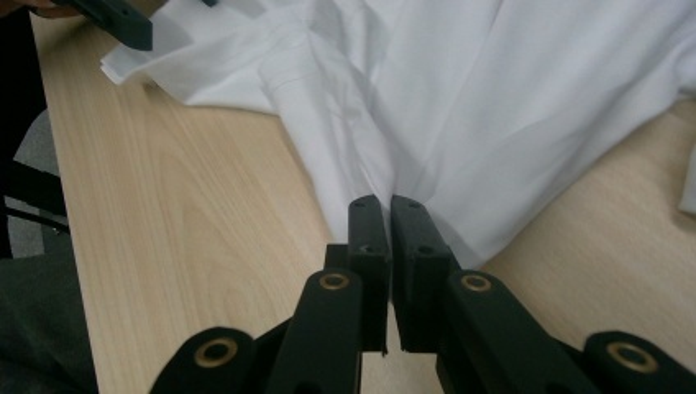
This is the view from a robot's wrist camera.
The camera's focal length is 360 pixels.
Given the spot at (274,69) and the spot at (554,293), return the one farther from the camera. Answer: The spot at (274,69) is further.
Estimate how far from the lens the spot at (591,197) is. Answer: 11.5 cm or so.
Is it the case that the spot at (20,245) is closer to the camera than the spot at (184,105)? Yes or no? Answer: No.
